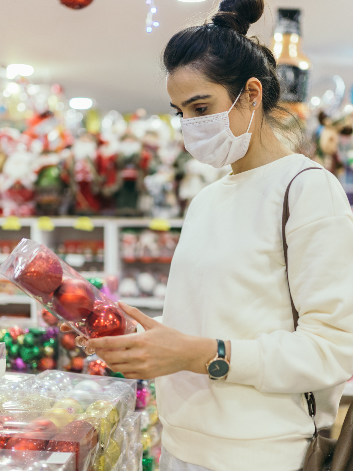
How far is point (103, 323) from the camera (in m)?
0.888
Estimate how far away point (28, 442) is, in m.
0.761
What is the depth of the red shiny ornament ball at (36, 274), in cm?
86.9
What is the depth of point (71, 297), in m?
0.879
